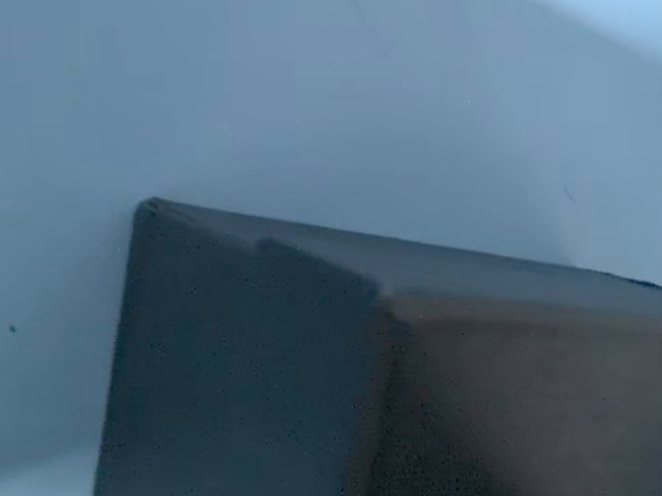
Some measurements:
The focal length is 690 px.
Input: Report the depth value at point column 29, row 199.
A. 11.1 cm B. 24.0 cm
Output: A
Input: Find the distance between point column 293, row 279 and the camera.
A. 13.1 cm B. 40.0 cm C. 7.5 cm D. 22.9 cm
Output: C
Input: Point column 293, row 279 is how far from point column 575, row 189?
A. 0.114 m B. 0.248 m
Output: A
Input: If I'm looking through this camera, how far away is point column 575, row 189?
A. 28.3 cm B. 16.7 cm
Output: B
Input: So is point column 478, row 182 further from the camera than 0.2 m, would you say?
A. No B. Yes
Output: A
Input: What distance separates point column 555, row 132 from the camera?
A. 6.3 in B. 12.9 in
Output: A
